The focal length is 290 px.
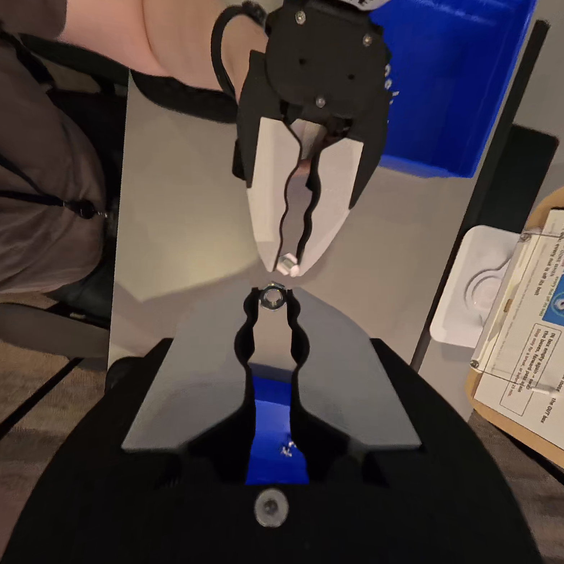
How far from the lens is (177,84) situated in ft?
1.400

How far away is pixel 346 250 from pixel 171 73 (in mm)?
353

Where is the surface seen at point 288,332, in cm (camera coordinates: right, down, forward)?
(1.1, 9.9, 54.1)

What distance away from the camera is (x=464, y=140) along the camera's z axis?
441 millimetres

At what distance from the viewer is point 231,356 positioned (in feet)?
0.284

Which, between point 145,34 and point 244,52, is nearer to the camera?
point 244,52

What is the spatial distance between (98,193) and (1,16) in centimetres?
23.5

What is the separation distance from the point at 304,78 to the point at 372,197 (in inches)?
14.22

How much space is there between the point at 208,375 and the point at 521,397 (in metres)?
0.485

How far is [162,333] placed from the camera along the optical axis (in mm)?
517

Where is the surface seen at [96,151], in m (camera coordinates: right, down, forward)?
(-0.337, -0.231, 0.538)

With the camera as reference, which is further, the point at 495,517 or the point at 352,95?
the point at 352,95

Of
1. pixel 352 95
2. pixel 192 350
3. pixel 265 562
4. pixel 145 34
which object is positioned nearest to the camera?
pixel 265 562

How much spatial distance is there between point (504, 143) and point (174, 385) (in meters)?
0.646

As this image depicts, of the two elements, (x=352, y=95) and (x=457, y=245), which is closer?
(x=352, y=95)

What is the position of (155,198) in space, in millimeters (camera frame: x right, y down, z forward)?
(-205, -129, 474)

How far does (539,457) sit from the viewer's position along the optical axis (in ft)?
2.631

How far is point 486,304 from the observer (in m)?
0.558

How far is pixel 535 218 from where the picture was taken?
40.8cm

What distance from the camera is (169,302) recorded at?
50.7 centimetres

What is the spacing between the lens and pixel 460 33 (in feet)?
1.489

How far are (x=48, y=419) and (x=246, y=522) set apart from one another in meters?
1.721

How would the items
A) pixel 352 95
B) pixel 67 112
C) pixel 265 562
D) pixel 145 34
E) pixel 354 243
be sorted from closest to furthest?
pixel 265 562 < pixel 352 95 < pixel 145 34 < pixel 354 243 < pixel 67 112
